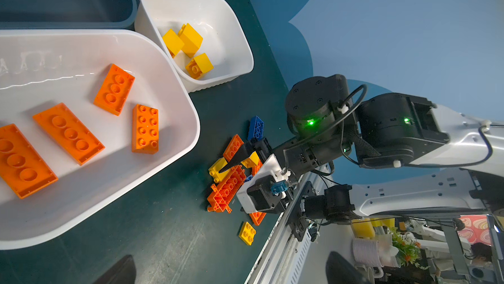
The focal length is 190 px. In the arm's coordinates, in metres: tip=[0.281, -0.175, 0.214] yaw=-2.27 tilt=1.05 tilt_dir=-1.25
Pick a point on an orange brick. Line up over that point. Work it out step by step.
Orange brick: pixel (31, 178)
Where the gripper would land: (116, 243)
Gap right in the image ≈ -0.091 m
Gap up in the image ≈ 0.060 m
Image right, in the arm's axes = (cos(yaw), sin(yaw)) = (cos(-2.27), sin(-2.27)) = (-0.644, -0.765)
Image up, in the arm's axes = (-sin(yaw), cos(yaw)) = (0.765, -0.644)
Move = gap right × image right + gap up × image up = -0.091 × (-0.644, -0.765) + 0.060 × (0.765, -0.644) = (0.105, 0.031) m
New position = tip + move = (0.281, -0.175) + (0.105, 0.031) = (0.386, -0.144) m
Length of the move = √(0.105² + 0.031²) = 0.109 m
Lined up to begin with (within 0.02 m)? 0.109 ≥ 0.02, so no
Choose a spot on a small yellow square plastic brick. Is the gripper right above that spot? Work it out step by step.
Small yellow square plastic brick: pixel (192, 39)
Where the gripper would land: (116, 243)
Gap right in the image ≈ 0.057 m
Gap up in the image ≈ 0.327 m
Image right, in the arm's axes = (cos(yaw), sin(yaw)) = (cos(-2.27), sin(-2.27)) = (-0.644, -0.765)
Image up, in the arm's axes = (-sin(yaw), cos(yaw)) = (0.765, -0.644)
Move = gap right × image right + gap up × image up = 0.057 × (-0.644, -0.765) + 0.327 × (0.765, -0.644) = (0.213, -0.254) m
New position = tip + move = (0.281, -0.175) + (0.213, -0.254) = (0.494, -0.429) m
Length of the move = √(0.213² + (-0.254)²) = 0.331 m
Lined up (within 0.02 m)? 0.331 ≥ 0.02, so no
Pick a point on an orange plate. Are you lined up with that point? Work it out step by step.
Orange plate: pixel (111, 97)
Where the gripper would land: (116, 243)
Gap right in the image ≈ -0.042 m
Gap up in the image ≈ 0.171 m
Image right, in the arm's axes = (cos(yaw), sin(yaw)) = (cos(-2.27), sin(-2.27)) = (-0.644, -0.765)
Image up, in the arm's axes = (-sin(yaw), cos(yaw)) = (0.765, -0.644)
Move = gap right × image right + gap up × image up = -0.042 × (-0.644, -0.765) + 0.171 × (0.765, -0.644) = (0.158, -0.078) m
New position = tip + move = (0.281, -0.175) + (0.158, -0.078) = (0.439, -0.253) m
Length of the move = √(0.158² + (-0.078)²) = 0.176 m
Lined up (within 0.02 m)? 0.176 ≥ 0.02, so no
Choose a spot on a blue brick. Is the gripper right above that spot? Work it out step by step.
Blue brick: pixel (255, 131)
Where the gripper would land: (116, 243)
Gap right in the image ≈ 0.262 m
Gap up in the image ≈ 0.224 m
Image right, in the arm's axes = (cos(yaw), sin(yaw)) = (cos(-2.27), sin(-2.27)) = (-0.644, -0.765)
Image up, in the arm's axes = (-sin(yaw), cos(yaw)) = (0.765, -0.644)
Move = gap right × image right + gap up × image up = 0.262 × (-0.644, -0.765) + 0.224 × (0.765, -0.644) = (0.003, -0.345) m
New position = tip + move = (0.281, -0.175) + (0.003, -0.345) = (0.284, -0.520) m
Length of the move = √(0.003² + (-0.345)²) = 0.345 m
Lined up (within 0.02 m)? 0.345 ≥ 0.02, so no
